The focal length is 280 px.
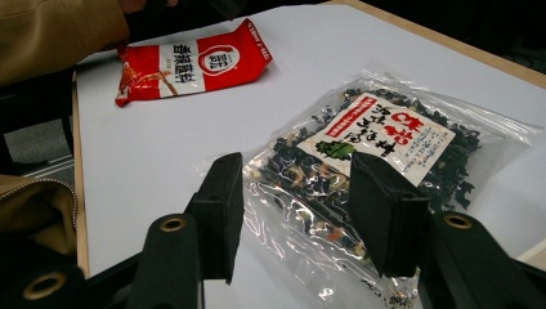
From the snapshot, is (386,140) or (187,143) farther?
(187,143)

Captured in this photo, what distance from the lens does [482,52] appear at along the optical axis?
44.0 cm

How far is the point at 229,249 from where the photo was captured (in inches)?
3.02

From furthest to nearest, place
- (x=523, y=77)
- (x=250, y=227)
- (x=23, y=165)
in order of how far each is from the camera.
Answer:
(x=23, y=165), (x=523, y=77), (x=250, y=227)

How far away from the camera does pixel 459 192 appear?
0.718 ft

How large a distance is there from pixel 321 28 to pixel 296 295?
437 millimetres

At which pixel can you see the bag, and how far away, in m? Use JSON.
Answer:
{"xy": [379, 140], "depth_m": 0.253}

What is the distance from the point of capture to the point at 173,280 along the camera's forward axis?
5.2 centimetres

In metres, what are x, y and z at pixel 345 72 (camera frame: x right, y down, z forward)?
(0.100, -0.112, 0.381)

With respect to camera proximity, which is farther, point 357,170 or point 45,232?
point 45,232

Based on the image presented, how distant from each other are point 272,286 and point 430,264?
0.148 metres

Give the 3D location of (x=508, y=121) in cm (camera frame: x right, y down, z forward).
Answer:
(23.8, -3.3, 28.1)

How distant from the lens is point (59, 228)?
0.282m

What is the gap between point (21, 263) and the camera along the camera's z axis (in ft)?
0.827

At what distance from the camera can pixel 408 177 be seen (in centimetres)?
22.4

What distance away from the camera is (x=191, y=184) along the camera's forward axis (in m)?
0.262

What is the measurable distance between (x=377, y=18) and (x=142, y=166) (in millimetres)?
470

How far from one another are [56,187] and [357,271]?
0.278m
